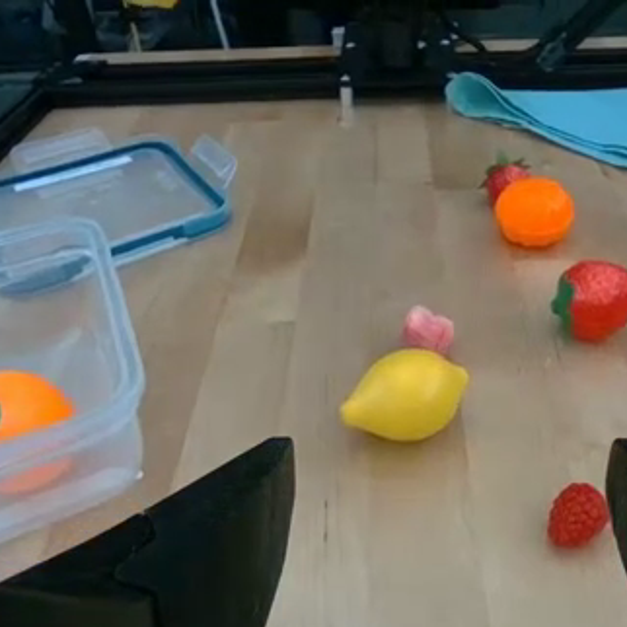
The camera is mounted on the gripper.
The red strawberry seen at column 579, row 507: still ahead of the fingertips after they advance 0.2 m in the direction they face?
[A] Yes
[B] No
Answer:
[B] No
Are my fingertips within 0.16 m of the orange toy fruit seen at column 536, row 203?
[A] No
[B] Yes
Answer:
[A] No
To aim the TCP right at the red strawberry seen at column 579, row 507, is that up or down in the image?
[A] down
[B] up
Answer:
[A] down
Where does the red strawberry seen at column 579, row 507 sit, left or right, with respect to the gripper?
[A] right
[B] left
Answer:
[A] right
